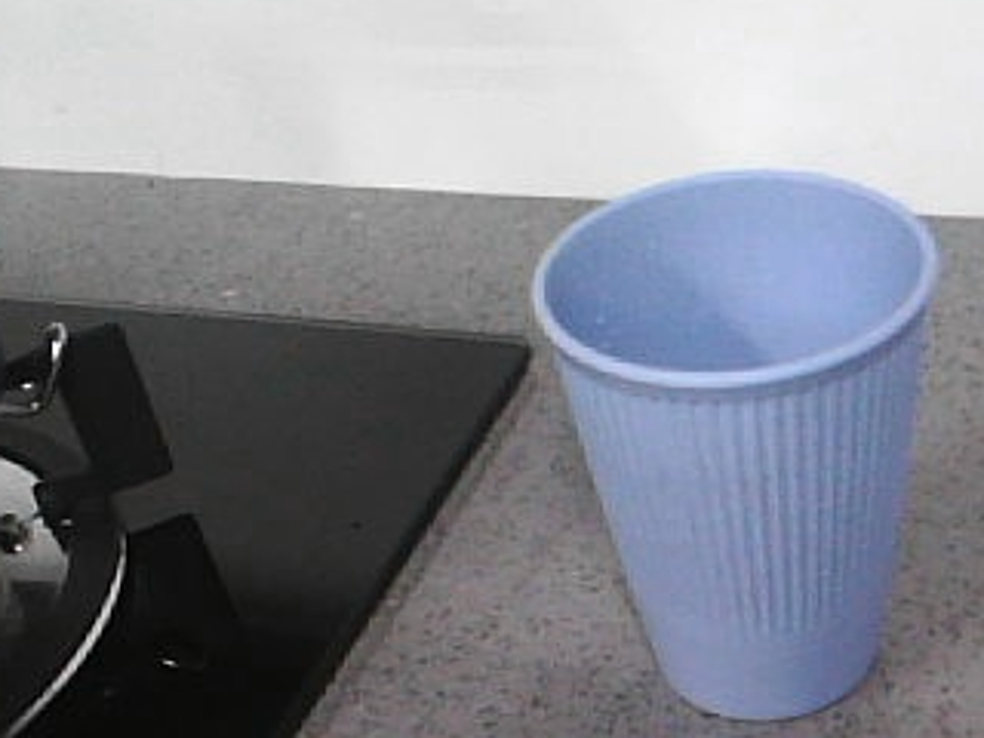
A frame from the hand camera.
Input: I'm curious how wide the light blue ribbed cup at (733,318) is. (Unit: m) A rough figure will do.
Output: 0.07 meters
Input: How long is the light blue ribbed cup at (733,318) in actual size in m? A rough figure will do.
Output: That's around 0.12 meters.
